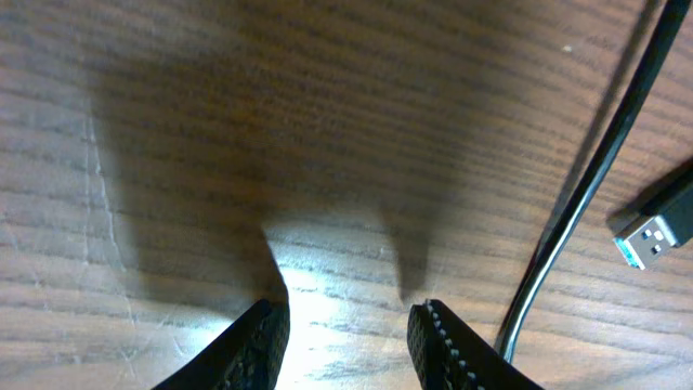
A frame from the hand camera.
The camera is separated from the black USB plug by 10.5 cm.
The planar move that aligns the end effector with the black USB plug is 9.5 cm to the right and 1.6 cm up.
